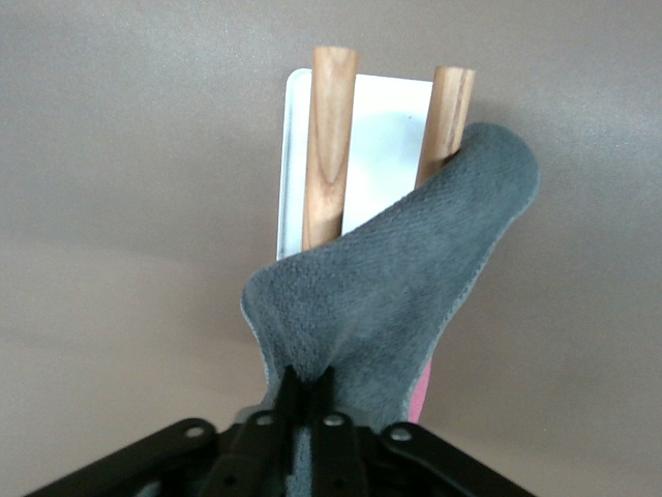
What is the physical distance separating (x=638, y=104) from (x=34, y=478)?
1.885ft

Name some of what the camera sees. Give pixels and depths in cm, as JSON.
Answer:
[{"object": "cloth", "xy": [403, 300], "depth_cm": 16.0}, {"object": "tray", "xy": [379, 154], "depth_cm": 25.6}]

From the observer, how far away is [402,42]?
234 mm

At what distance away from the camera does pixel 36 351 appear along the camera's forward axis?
32.6 cm

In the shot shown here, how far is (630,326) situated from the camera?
11.48 inches

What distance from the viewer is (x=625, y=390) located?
0.31m

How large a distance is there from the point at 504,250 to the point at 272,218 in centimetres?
16.1

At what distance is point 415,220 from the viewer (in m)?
0.15

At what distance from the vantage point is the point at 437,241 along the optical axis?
0.508 feet

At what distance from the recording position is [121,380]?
33.3 cm

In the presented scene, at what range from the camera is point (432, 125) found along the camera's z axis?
15.4 cm

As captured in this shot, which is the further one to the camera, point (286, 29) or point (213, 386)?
point (213, 386)

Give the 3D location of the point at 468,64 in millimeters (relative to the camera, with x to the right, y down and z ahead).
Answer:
(79, -111, 236)

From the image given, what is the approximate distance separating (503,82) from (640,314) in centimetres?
19.6

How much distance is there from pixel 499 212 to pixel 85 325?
0.31 meters

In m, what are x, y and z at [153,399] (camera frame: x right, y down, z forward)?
(-0.154, 0.124, 0.338)

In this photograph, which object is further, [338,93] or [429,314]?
[429,314]
